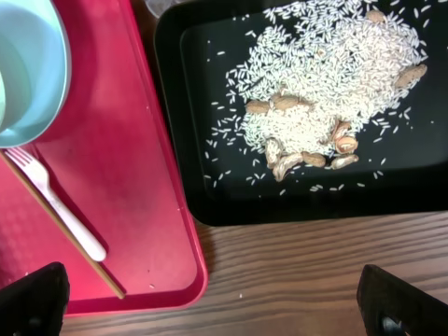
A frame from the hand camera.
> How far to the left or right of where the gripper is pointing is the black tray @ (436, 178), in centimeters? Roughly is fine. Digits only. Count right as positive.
20
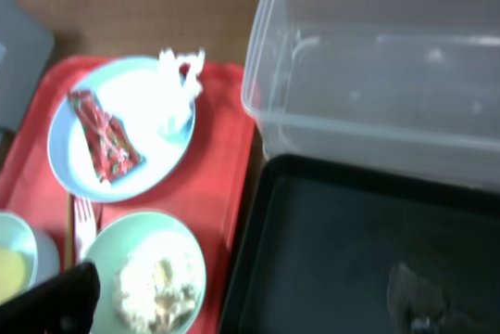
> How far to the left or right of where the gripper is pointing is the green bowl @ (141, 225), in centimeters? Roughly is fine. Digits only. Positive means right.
-10
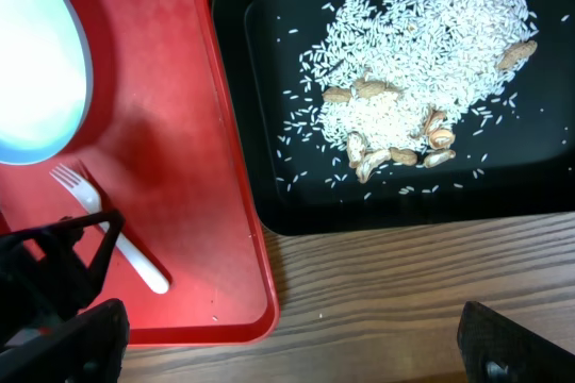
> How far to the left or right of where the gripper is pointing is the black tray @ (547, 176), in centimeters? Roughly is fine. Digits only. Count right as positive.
19
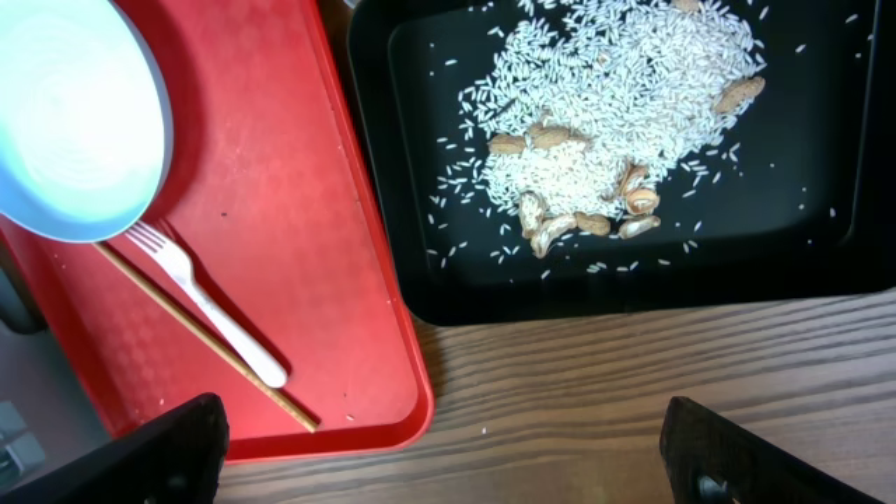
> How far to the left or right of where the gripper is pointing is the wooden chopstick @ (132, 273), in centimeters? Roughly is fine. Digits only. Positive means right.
-24
